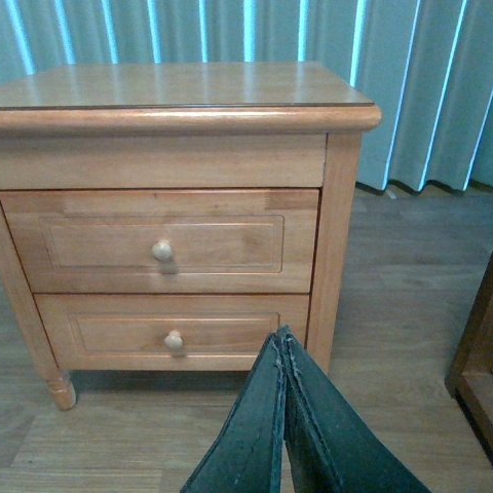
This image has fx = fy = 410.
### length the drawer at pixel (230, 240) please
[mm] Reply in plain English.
In real life, the drawer at pixel (230, 240) is about 365 millimeters long.

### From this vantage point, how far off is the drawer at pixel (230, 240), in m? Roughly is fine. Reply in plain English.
Looking through the camera, the drawer at pixel (230, 240) is about 0.49 meters away.

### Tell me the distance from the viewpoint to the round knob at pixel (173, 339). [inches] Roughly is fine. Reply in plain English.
The camera sees the round knob at pixel (173, 339) at a depth of 22 inches.

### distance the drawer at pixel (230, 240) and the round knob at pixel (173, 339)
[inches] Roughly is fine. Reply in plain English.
Going straight from the drawer at pixel (230, 240) to the round knob at pixel (173, 339) covers 7 inches.

